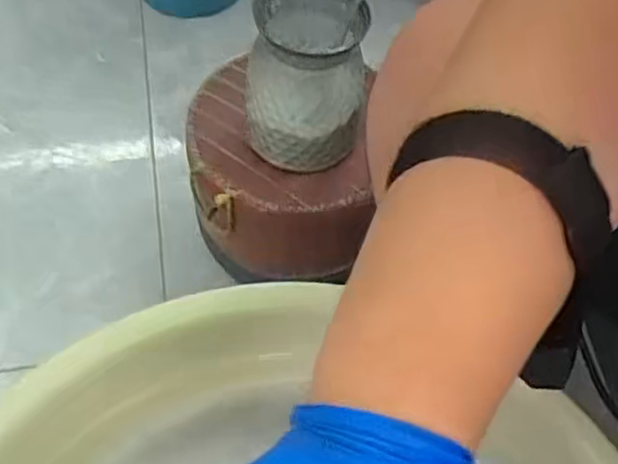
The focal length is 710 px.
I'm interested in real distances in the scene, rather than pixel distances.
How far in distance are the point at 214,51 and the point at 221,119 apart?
2.316 ft

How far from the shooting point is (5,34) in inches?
56.44

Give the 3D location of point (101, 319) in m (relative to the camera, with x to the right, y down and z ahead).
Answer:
(-0.290, 0.124, 1.014)

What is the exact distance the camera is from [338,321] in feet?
0.867

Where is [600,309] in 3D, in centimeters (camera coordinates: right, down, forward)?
(18.7, 5.0, 43.9)

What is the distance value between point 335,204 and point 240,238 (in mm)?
132

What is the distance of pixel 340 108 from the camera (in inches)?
29.64

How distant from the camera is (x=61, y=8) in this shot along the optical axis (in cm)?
146.8

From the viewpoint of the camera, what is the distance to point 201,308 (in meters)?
0.438

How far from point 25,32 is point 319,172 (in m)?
0.917

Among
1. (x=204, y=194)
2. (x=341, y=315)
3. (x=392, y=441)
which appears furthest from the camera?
(x=204, y=194)

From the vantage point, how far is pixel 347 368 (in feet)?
0.821

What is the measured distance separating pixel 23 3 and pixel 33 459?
1.204 m

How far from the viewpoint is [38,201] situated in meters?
1.117

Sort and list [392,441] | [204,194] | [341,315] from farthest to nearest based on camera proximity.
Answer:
[204,194] > [341,315] > [392,441]

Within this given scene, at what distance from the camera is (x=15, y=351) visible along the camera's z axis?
0.957m

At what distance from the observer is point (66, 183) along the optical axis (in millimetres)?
1138

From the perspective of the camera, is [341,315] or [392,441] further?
[341,315]

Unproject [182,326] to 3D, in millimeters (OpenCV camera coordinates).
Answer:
(-76, 58, 435)

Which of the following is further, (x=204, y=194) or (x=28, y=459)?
(x=204, y=194)

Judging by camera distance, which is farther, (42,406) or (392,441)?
(42,406)

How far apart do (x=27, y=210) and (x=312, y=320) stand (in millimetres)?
784

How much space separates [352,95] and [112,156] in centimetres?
57.1
